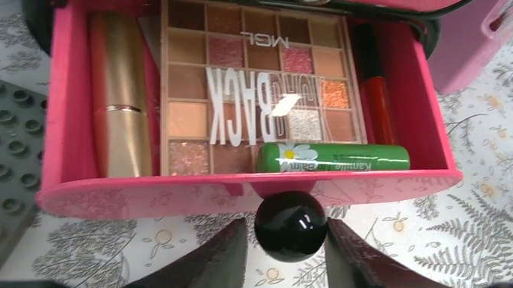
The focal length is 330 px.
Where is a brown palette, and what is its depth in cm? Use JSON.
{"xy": [258, 72], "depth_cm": 16.4}
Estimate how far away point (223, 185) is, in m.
0.119
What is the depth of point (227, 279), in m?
0.099
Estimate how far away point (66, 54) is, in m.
0.118
